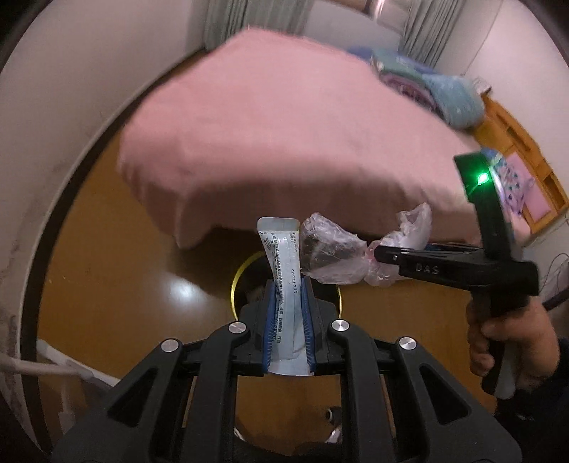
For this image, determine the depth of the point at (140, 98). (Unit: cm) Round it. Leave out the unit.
98
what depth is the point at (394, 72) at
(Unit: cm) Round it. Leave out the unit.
122
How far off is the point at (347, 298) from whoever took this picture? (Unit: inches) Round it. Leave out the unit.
29
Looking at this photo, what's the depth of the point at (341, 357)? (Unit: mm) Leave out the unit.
66
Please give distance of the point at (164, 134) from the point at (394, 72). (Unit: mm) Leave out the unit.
1750
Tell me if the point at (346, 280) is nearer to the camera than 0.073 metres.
No
